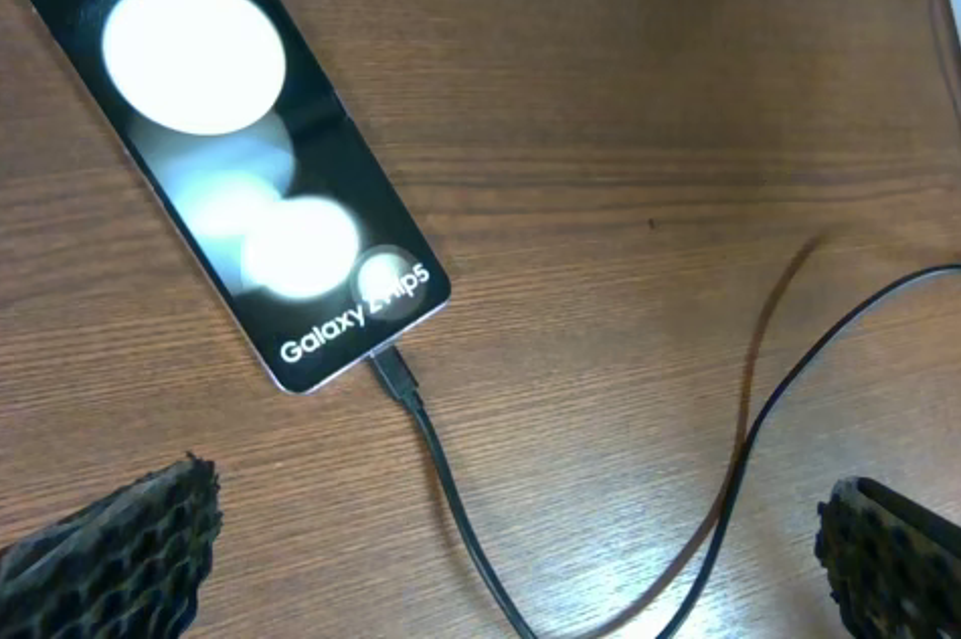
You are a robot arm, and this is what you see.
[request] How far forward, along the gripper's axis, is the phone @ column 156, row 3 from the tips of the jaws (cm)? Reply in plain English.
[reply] The phone @ column 156, row 3 lies ahead of the gripper tips, along the gripper axis, by 16.7 cm.
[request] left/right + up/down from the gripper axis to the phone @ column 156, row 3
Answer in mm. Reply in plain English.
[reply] Aligning the claw with the phone @ column 156, row 3 in gripper coordinates takes 127 mm to the left and 58 mm up.
